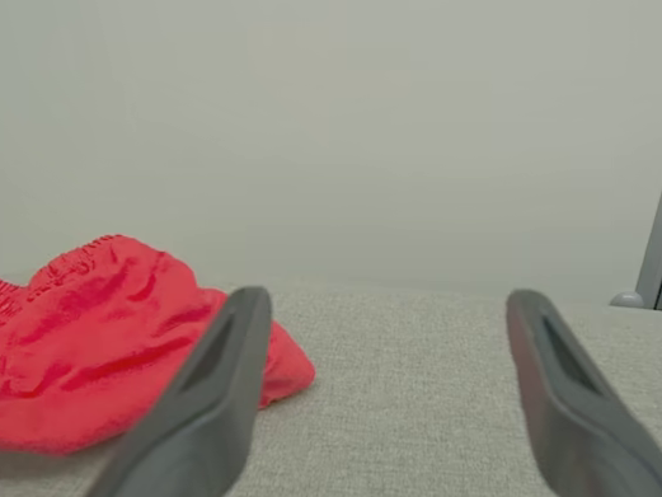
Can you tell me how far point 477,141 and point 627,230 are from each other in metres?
0.208

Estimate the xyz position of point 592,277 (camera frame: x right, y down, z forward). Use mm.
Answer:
(319, 36, 725)

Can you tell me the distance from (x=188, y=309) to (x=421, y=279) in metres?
0.456

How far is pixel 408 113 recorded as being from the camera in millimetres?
691

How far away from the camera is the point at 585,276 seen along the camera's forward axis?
2.380 ft

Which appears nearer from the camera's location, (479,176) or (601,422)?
(601,422)

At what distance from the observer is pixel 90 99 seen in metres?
0.756

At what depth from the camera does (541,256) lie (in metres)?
0.726

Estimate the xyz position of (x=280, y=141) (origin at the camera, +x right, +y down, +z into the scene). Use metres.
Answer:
(-0.056, -0.122, 0.732)

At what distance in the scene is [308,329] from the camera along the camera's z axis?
0.399m

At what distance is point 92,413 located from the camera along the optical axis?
0.928ft

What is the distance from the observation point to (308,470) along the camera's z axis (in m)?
0.277

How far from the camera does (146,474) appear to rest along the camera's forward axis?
0.238 ft

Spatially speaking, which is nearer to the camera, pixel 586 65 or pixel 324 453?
pixel 324 453

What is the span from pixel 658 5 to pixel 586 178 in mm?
191

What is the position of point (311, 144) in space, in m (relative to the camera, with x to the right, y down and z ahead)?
(-0.019, -0.118, 0.726)

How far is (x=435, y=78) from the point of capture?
2.199ft

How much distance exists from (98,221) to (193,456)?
791 mm

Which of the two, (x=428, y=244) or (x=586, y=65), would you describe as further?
(x=428, y=244)

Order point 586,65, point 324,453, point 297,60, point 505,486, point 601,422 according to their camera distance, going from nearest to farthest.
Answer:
point 601,422 → point 505,486 → point 324,453 → point 586,65 → point 297,60

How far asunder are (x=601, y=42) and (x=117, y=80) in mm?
534

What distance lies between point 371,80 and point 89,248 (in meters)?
0.394

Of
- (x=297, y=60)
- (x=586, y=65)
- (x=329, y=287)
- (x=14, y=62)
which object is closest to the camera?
(x=329, y=287)
